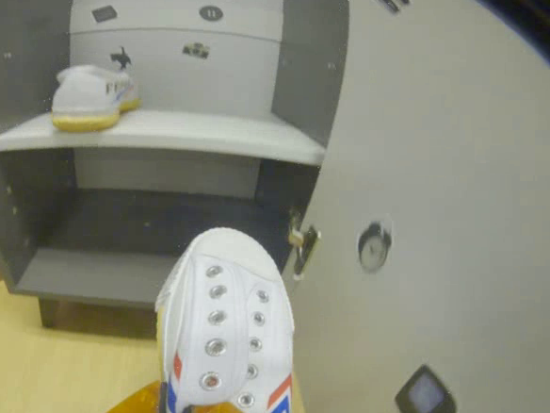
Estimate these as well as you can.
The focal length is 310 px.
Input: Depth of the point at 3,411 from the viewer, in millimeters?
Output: 187 millimeters, roughly.
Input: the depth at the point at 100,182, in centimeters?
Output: The point at 100,182 sits about 51.6 centimeters away.
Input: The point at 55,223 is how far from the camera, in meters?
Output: Around 0.395 meters.
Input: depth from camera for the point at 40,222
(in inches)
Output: 13.4 inches or so.
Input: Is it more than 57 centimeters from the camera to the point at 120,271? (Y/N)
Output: N
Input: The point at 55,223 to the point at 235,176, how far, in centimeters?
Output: That's roughly 33.5 centimeters.
